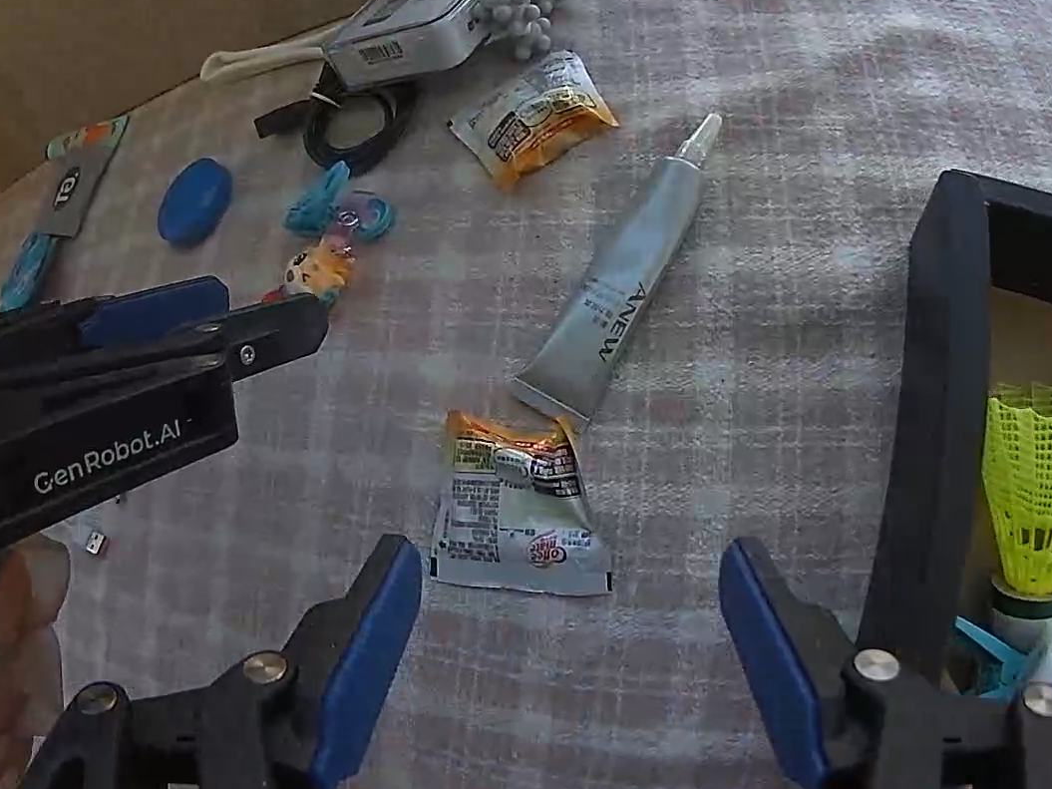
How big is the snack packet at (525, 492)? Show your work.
True size ≈ 5.2 cm
Edge pixels: (519, 592), (530, 433)
Size in pixels = sqrt((530 - 519)^2 + (592 - 433)^2) = 159 px
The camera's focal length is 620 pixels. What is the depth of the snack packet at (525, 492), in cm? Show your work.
Depth = focal length * true size / size in pixels = 620 * 5.2 / 159 = 20.3 cm
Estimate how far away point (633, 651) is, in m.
0.18
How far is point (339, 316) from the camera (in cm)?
23.7
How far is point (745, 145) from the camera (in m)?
0.21
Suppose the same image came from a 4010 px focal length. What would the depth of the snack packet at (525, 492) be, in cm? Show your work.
Depth = focal length * true size / size in pixels = 4010 * 5.2 / 159 = 131.1 cm
